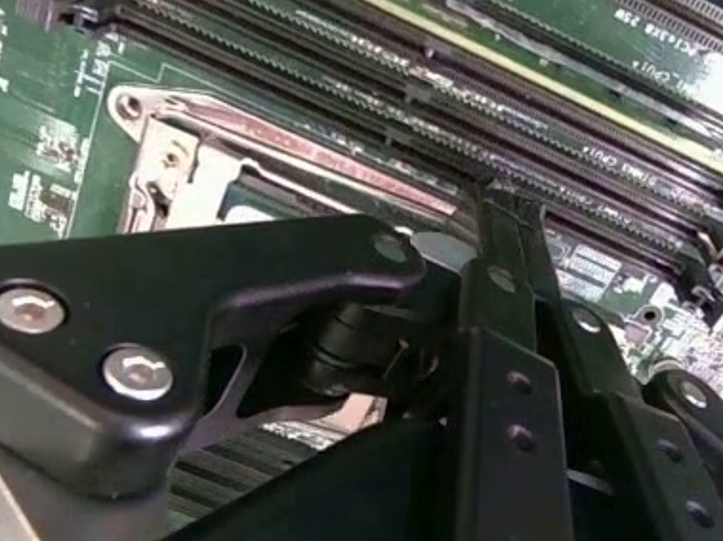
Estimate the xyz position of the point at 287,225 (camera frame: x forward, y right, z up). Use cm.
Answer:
(10.8, -1.0, 0.6)

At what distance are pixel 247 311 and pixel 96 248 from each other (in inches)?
0.71

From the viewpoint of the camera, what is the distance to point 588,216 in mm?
161

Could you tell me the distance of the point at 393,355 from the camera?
0.11m

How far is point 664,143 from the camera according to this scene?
15.1cm

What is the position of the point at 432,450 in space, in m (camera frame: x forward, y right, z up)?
(0.085, 0.008, -0.020)

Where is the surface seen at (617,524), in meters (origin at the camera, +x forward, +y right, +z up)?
(0.083, 0.029, -0.029)

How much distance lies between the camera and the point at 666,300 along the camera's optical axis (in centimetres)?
17.1

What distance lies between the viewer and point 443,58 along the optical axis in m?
0.15

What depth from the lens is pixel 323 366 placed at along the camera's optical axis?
11.0 cm

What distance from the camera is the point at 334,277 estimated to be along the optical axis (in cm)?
10.3

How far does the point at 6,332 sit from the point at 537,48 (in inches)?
4.40

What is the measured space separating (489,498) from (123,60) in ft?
0.42

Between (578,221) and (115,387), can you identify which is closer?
(115,387)

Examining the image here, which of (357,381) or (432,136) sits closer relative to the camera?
(357,381)

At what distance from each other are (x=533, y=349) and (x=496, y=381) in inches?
0.69

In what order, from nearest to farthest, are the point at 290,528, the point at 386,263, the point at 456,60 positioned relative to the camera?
the point at 290,528 → the point at 386,263 → the point at 456,60

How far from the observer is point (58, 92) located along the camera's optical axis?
0.556ft

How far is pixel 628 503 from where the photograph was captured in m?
0.08

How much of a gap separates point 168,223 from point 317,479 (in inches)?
4.33

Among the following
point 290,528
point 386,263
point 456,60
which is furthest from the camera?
point 456,60

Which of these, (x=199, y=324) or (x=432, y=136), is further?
(x=432, y=136)

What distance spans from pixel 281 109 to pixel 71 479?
0.10 meters
